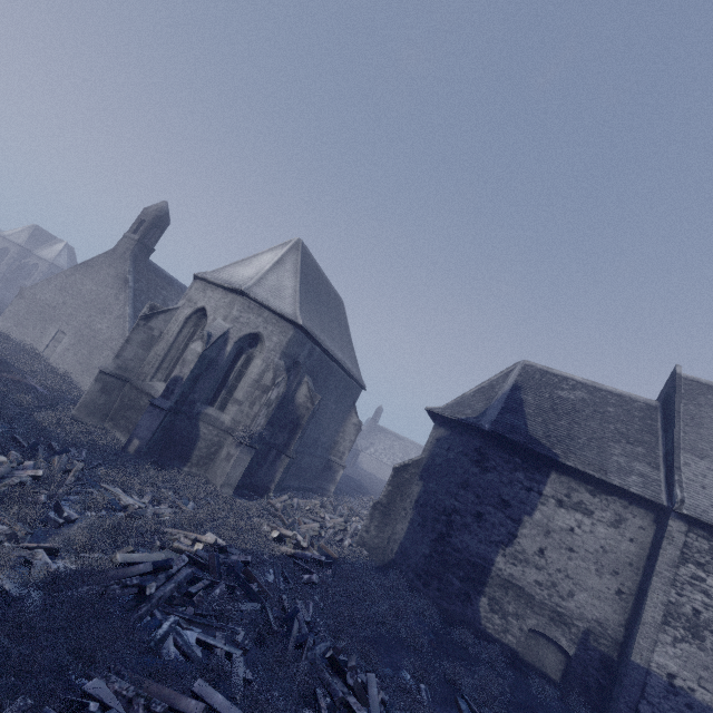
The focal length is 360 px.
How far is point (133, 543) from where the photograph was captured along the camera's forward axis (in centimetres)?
782

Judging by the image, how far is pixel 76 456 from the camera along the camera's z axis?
1039cm

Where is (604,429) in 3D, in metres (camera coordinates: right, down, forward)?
(10.10, 2.97, 14.53)

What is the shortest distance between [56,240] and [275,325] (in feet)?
242

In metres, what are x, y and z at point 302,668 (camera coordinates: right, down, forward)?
(-0.98, 5.66, 6.46)

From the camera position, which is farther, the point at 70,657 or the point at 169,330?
the point at 169,330

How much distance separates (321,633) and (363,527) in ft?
28.6

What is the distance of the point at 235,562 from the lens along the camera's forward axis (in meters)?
8.70

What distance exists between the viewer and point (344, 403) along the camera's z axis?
22.9 meters

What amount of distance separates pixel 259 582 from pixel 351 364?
15.3 meters

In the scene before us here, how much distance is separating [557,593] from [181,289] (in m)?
29.8

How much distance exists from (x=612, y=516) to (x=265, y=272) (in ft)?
54.2

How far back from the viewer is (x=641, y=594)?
37.3 feet

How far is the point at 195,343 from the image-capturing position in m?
13.3

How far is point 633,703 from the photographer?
10.3m

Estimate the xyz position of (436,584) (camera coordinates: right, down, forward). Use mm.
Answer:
(2978, 8518, 13328)

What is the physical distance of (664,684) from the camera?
33.5 ft

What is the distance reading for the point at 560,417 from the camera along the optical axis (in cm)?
1504

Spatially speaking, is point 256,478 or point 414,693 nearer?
point 414,693

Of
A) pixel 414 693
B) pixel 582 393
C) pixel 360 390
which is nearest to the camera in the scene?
pixel 414 693

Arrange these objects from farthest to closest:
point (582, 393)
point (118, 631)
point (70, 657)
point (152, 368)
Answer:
point (582, 393), point (152, 368), point (118, 631), point (70, 657)

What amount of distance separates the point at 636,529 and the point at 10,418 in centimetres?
2035

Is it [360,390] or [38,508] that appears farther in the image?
[360,390]
